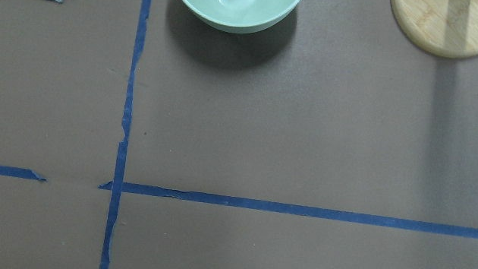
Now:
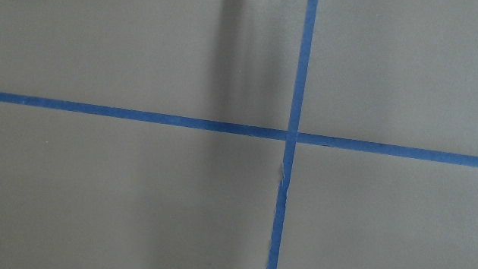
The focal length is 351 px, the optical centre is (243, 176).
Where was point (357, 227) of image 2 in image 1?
out of view
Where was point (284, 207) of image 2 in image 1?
out of view
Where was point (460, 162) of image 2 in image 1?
out of view
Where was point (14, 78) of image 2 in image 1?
[215, 178]
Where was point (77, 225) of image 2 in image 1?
out of view
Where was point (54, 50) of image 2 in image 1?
[258, 148]
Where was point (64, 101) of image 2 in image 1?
[272, 202]
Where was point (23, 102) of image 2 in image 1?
[226, 203]
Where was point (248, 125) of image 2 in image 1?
[464, 226]
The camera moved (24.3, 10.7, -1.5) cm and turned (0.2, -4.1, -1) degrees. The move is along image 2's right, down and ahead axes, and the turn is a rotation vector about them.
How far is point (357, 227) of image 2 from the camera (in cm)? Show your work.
Match in image 1: out of view, so can't triangulate
Depth ≈ 34.1 cm
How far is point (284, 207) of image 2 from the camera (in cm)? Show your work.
Match in image 1: out of view, so can't triangulate
Depth ≈ 34.7 cm
